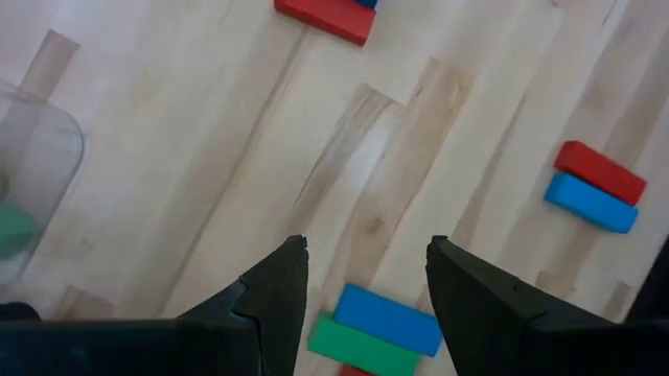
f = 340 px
Measured point to point, the blue block seen at (391, 322) and the red block seen at (581, 162) are twenty-one centimetres apart.
To fit around the red block seen at (581, 162), the fingers should spread three centimetres.
The span of the red block seen at (581, 162) along its longest direction is eight centimetres.
From the viewpoint of this photo, the red block seen at (581, 162) is twenty-eight centimetres away.
